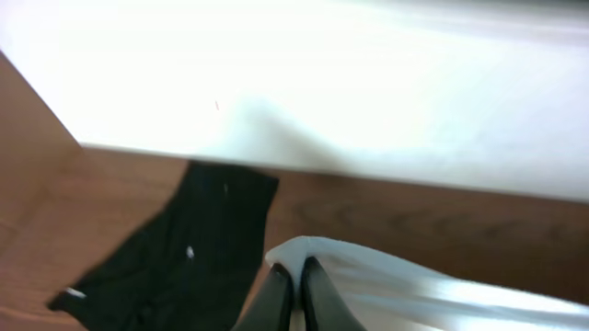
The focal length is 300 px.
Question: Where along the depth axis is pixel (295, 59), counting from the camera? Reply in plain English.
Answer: Approximately 456mm.

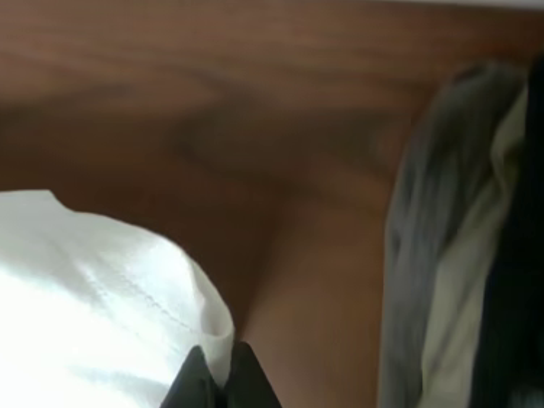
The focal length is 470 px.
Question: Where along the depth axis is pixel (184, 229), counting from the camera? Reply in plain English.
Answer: Approximately 259mm.

